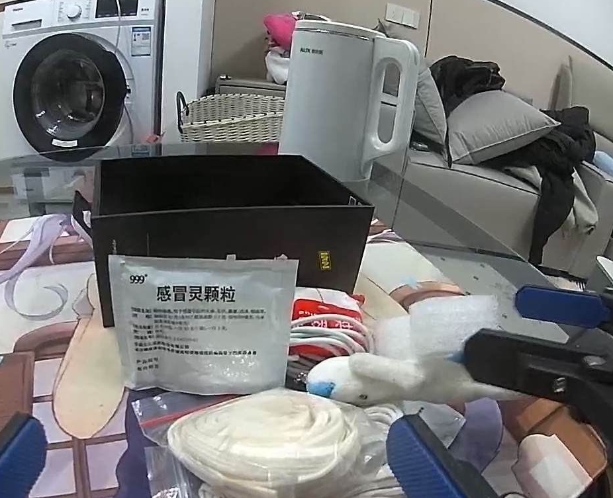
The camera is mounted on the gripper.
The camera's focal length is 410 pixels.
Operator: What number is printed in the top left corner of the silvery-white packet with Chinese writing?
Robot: The number 999 is printed there.
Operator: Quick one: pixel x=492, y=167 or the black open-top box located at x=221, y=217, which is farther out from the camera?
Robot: Pixel x=492, y=167 is more distant.
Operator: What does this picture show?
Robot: A gripper reaches over a cluttered table holding small packets, coiled cords, a box and a white kettle, with a washing machine and a grey sofa in the background.
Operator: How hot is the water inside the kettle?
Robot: The photo can't show the temperature of any water in the kettle, so I can't tell.
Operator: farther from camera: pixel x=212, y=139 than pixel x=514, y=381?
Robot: yes
